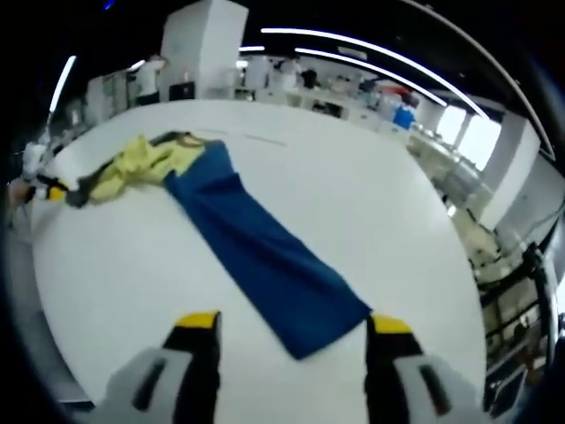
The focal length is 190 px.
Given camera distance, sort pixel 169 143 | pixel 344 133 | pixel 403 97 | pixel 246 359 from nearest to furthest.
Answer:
pixel 246 359 → pixel 169 143 → pixel 344 133 → pixel 403 97

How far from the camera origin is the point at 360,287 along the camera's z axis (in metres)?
0.183

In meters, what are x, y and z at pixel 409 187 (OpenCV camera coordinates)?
(0.301, -0.102, 0.392)

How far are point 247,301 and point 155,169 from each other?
0.871 feet

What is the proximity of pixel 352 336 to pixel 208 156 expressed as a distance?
0.364 meters

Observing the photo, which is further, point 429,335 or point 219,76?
point 219,76

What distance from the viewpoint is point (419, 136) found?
1.870 m

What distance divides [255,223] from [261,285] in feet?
0.270

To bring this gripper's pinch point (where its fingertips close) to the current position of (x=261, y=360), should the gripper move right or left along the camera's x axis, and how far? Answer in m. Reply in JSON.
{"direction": "left", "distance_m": 0.034}

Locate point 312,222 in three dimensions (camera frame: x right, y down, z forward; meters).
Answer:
(0.029, -0.007, 0.241)

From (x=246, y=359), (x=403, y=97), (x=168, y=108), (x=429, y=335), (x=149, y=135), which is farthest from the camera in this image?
(x=403, y=97)

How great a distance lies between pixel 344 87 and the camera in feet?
14.921

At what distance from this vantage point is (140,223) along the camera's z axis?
0.188 meters

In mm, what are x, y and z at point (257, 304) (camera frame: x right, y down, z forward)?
(-29, 68, 153)

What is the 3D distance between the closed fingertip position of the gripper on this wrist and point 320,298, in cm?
4.4

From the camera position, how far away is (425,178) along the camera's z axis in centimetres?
49.2

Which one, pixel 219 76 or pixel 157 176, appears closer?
pixel 157 176

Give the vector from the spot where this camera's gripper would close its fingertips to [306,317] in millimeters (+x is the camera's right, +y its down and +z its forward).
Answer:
(3, 24, 23)

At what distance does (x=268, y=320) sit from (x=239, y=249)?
8.0cm

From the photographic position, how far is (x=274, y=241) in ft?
0.661

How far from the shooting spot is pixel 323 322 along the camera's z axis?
149 mm

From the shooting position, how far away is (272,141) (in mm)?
425

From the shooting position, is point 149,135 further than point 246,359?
Yes

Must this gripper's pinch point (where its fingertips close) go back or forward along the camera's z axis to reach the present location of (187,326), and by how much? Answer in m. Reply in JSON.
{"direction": "back", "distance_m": 0.048}

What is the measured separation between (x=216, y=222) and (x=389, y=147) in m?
0.743

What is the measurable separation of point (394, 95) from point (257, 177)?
22.248ft

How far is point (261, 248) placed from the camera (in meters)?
0.187
